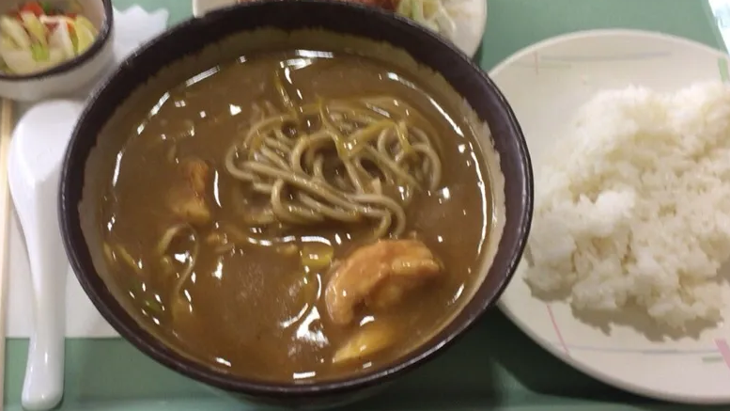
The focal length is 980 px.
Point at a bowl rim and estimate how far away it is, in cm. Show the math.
Location: (260, 385)
Opposite edges: (65, 242), (527, 227)
Size in pixels = √((527 − 65)² + (242 − 227)²) = 462 px
True size ≈ 17.3 cm
Depth = focal length × true size / size in pixels = 980 × 17.3 / 462 = 36.7 cm
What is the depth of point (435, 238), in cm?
41.6
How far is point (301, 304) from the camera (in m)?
0.401
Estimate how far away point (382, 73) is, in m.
0.461
